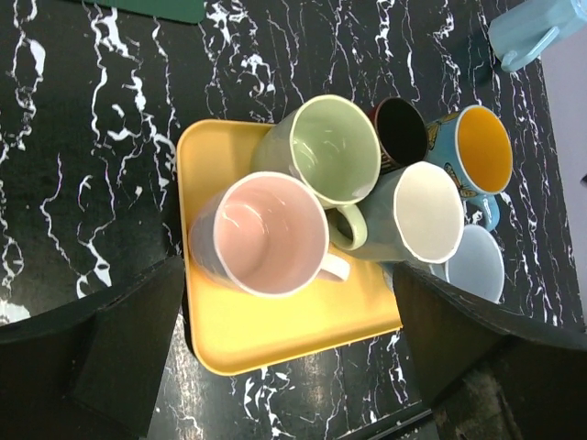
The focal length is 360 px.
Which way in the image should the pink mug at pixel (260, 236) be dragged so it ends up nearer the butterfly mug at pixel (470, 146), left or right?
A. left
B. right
B

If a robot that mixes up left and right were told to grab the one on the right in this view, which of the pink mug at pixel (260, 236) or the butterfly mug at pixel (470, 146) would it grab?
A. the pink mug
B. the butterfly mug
A

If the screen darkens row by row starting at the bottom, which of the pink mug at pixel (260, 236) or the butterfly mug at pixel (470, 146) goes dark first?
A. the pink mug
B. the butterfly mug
A

